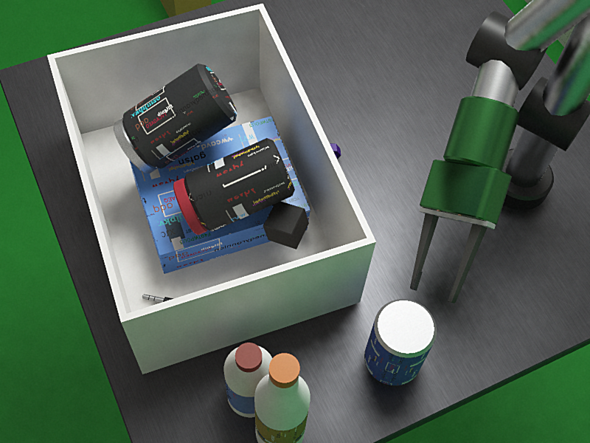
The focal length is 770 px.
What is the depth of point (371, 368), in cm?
96.9
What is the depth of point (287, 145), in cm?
114.4
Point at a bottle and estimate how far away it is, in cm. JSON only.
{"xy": [282, 402], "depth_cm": 78.8}
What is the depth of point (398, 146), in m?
1.169
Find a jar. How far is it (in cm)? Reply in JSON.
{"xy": [175, 119], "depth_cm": 96.2}
